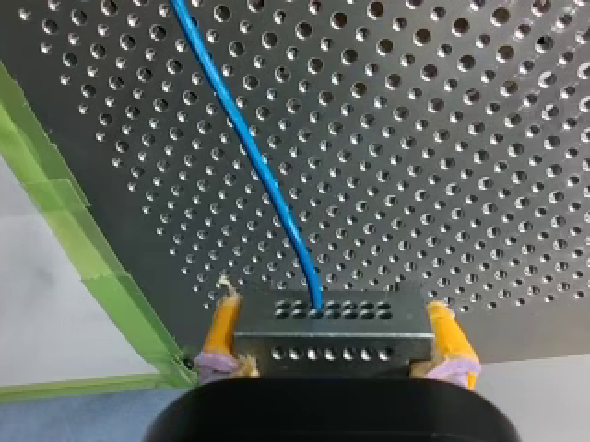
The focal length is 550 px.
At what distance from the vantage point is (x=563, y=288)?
38.9 centimetres

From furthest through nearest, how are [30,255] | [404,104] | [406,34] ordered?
1. [30,255]
2. [404,104]
3. [406,34]

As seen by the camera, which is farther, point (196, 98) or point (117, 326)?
point (117, 326)

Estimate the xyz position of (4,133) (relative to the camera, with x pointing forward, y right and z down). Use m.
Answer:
(0.381, -0.191, -0.057)

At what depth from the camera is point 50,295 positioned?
482 millimetres

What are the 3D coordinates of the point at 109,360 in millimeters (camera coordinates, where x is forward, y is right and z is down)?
(535, -175, 132)

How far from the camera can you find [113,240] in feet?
1.40

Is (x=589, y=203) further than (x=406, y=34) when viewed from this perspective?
Yes

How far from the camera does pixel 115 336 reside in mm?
506

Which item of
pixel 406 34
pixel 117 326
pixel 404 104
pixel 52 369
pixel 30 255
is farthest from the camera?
pixel 52 369

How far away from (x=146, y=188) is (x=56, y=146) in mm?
63

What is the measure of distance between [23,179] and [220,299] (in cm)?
16.5

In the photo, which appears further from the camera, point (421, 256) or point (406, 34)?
point (421, 256)

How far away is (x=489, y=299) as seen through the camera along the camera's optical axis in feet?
1.32

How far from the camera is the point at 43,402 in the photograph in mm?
677

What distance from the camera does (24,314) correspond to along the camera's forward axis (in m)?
0.51

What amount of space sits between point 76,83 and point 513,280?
0.32 metres

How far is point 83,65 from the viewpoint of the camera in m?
0.34

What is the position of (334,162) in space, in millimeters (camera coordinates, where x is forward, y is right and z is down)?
(352, 25, -37)

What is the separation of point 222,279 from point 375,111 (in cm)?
18.6

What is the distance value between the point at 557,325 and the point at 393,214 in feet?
0.53

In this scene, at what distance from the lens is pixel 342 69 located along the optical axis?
0.31 meters
